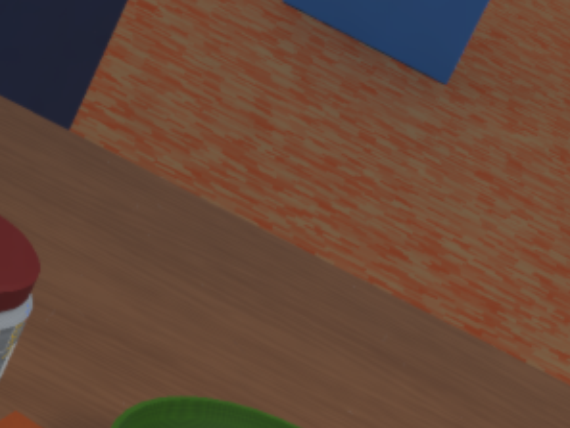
**Between pixel (33, 14) and pixel (213, 302), which is nearer the lens? Format: JSON**
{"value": "pixel (213, 302)"}

**Depth of pixel (39, 306) from the viewer? [metres] No need to be exact. Format: JSON**
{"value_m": 1.5}

**does pixel (75, 198) sit closer to the lens than pixel (0, 402) does
Format: JSON**
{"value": false}

